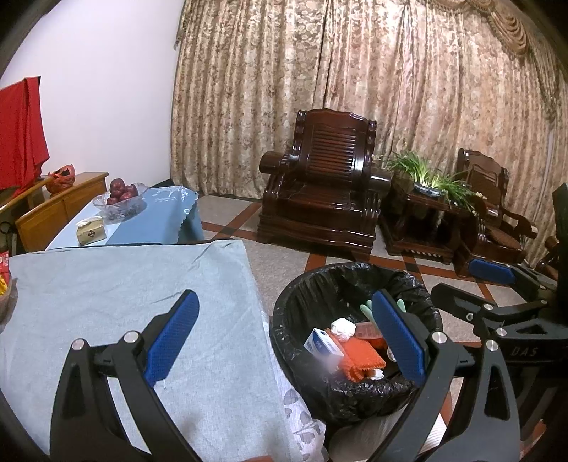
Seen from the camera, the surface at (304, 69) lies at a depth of one hundred sixty-two centimetres.
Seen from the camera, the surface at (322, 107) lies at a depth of one hundred seventy-four centimetres.
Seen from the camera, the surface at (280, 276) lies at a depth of one hundred twenty-seven centimetres.
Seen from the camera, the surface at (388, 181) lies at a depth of one hundred seventeen centimetres.
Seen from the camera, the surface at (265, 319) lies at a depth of thirty-eight centimetres.
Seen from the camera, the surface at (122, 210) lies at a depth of sixty-eight centimetres.
